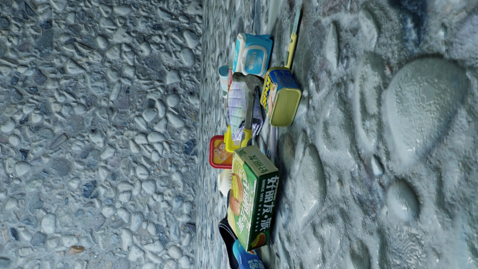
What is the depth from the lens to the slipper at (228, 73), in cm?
132.6
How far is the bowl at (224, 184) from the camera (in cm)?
126.5
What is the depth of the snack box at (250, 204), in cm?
82.1
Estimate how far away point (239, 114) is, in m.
0.975
